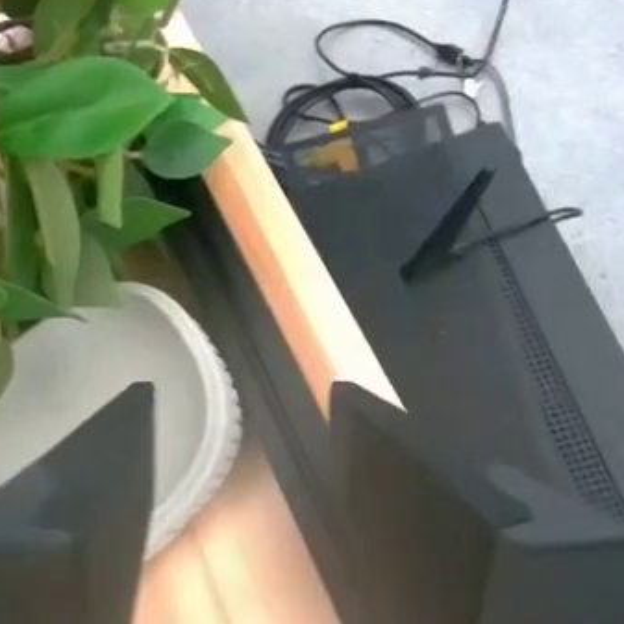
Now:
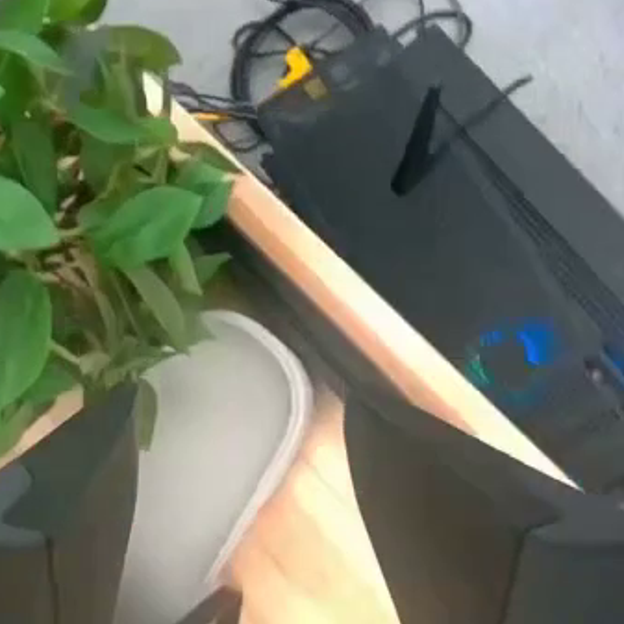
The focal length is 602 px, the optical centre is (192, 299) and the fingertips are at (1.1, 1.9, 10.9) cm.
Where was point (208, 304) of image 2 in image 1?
[134, 273]
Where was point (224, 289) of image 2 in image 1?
[170, 272]
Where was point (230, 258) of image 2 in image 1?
[189, 223]
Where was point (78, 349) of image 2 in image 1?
out of view
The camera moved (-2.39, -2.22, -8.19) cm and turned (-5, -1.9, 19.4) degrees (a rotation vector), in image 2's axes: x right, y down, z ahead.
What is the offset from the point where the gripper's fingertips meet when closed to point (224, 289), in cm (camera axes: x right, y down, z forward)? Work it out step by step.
Match in image 1: (170, 272)
Lens distortion: small
Without the rotation = (170, 272) rotated by (5, 1.9, -19.4) degrees = (173, 226)
Shift in y = 226 - 289 = -63 px
Pixels from centre = 226 - 299 = -73 px
Depth = (focal length · move down - pixels from centre · move ahead) / shift = (602 · (-2.22) - (-73) · (-8.19)) / (-63) = (-1336.44 - 597.87) / (-63) = -1934.31 / (-63) = 30.7 cm
Right of the camera = (x - centre x) · depth / focal length = (224 - 192) · 30.7 / 602 = 1.6 cm
Down from the camera = (y - centre y) · depth / focal length = (289 - 299) · 30.7 / 602 = -0.5 cm
From the fingertips = (right, down, depth) - fingertips = (1.6, -0.5, 30.7) - (1.1, 1.9, 10.9) = (0.5, -2.4, 19.8) cm
Between the fingers? no
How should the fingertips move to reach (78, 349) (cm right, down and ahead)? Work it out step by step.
Match in image 1: out of view, so can't triangulate
Estimated depth ≈ 23.4 cm
Right of the camera = (x - centre x) · depth / focal length = (78 - 192) · 23.4 / 602 = -4.4 cm
Down from the camera = (y - centre y) · depth / focal length = (349 - 299) · 23.4 / 602 = 1.9 cm
From the fingertips = (right, down, depth) - fingertips = (-4.4, 1.9, 23.4) - (1.1, 1.9, 10.9) = (-5.5, 0.0, 12.5) cm
Between the fingers? no
